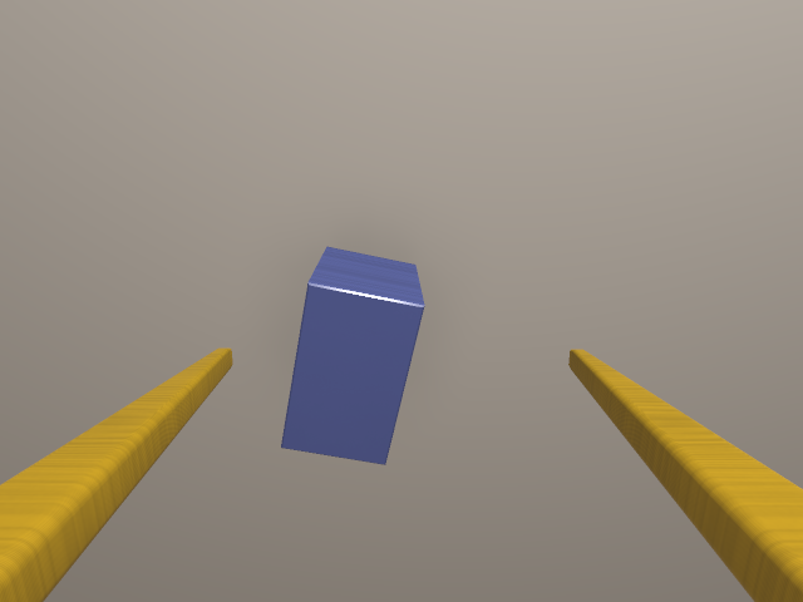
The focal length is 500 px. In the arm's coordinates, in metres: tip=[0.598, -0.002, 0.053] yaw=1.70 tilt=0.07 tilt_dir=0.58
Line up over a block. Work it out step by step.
Block: pixel (353, 355)
Going straight down, the gripper lands at: (394, 254)
Gap right in the picture ≈ -0.016 m
Gap up in the picture ≈ -0.024 m
Picture right, in the arm's axes = (cos(yaw), sin(yaw)) = (cos(1.70), sin(1.70)) = (-0.129, 0.992)
Picture up, in the arm's axes = (-sin(yaw), cos(yaw)) = (-0.992, -0.129)
Move = gap right × picture right + gap up × picture up = -0.016 × (-0.129, 0.992) + (-0.024) × (-0.992, -0.129) = (0.026, -0.013) m
Target = tip + move = (0.598, -0.002) + (0.026, -0.013) = (0.624, -0.015) m
Distance to move = √(0.026² + (-0.013)²) = 0.029 m
Lined up before the move (within 0.02 m)? 0.029 ≥ 0.02, so no
